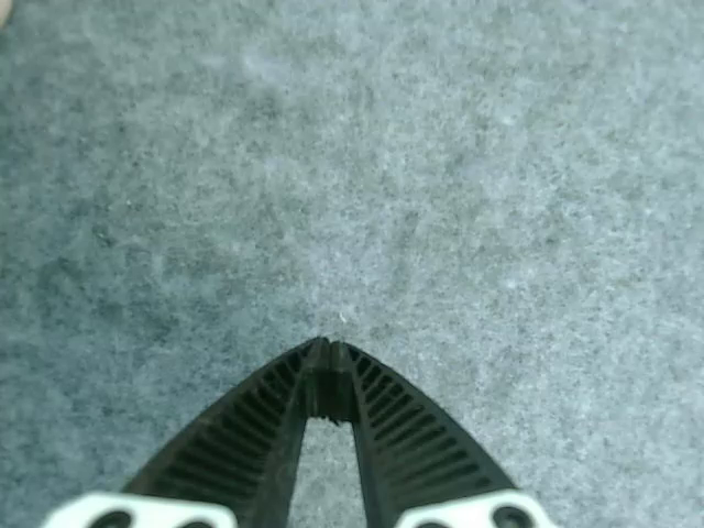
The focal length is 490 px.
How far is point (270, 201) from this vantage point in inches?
5.39

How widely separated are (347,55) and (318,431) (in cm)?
10.6

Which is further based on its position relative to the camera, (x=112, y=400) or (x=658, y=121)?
(x=658, y=121)

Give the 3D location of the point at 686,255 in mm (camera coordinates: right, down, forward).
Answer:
(98, -3, 152)

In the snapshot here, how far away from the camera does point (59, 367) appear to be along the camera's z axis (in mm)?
127

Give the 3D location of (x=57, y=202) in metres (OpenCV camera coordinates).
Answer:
(-0.080, -0.016, 0.130)

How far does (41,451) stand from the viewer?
12.5cm

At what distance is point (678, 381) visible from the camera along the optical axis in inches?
5.84

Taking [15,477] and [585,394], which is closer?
[15,477]

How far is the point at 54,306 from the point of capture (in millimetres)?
128

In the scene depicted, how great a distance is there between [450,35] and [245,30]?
0.059 m

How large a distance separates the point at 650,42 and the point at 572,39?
0.026 meters

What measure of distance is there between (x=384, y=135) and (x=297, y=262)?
4.4 centimetres

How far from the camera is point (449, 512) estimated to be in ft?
0.244

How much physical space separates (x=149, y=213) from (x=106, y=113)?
0.029 metres

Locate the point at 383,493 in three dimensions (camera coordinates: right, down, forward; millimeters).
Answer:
(3, 36, 79)

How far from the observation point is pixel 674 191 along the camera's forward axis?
6.01 inches

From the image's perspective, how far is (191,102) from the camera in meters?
0.137

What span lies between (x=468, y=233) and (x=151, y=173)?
89 millimetres

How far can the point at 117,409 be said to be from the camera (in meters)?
0.128
